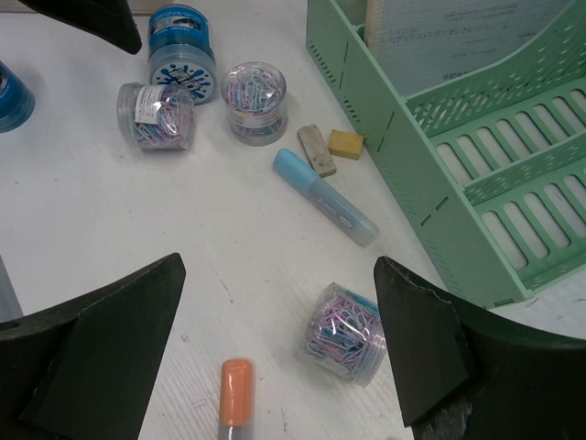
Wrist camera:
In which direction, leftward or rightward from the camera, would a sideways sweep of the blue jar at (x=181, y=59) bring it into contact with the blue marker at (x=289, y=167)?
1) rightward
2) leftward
1
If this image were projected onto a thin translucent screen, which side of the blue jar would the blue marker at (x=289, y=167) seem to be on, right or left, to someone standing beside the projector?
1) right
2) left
1
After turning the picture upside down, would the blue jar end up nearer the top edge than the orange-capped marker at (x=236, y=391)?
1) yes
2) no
2
